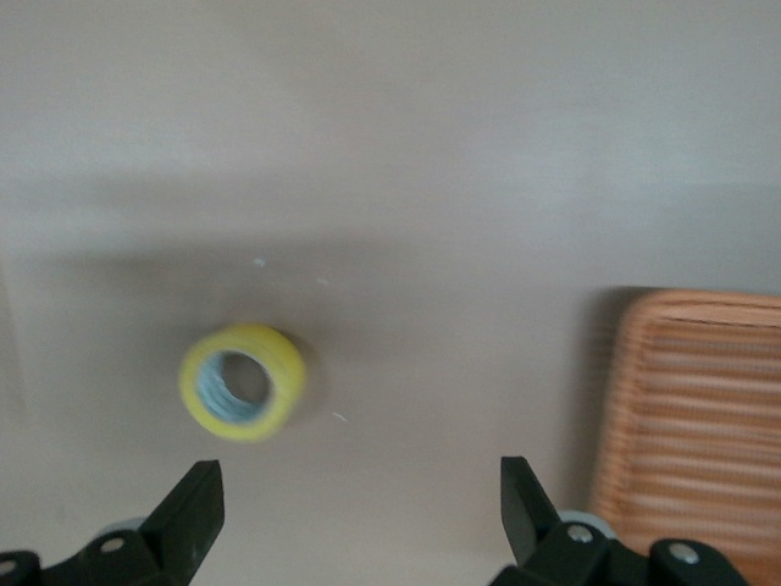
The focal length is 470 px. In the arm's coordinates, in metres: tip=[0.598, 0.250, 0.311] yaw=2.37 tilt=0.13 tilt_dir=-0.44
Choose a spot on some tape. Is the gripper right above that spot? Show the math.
Tape: pixel (237, 420)
Spot straight below the gripper: (418, 305)
Gap right in the picture: about -0.172 m
Gap up in the picture: about -0.104 m
Picture right, in the arm's axes = (cos(yaw), sin(yaw)) = (cos(2.37), sin(2.37)) = (-0.717, 0.697)
Picture up, in the arm's axes = (-sin(yaw), cos(yaw)) = (-0.697, -0.717)
Move = gap right * picture right + gap up * picture up = -0.172 * (-0.717, 0.697) + (-0.104) * (-0.697, -0.717) = (0.196, -0.045) m
Goal = tip + move = (0.598, 0.250) + (0.196, -0.045) = (0.794, 0.205) m
Distance to move = sqrt(0.196^2 + (-0.045)^2) = 0.201 m
Lined up (within 0.02 m)? 0.201 >= 0.02, so no
